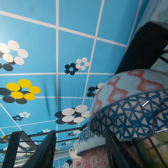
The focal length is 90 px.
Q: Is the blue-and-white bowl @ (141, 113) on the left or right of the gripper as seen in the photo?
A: right
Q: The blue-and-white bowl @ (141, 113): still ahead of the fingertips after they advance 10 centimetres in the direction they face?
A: no
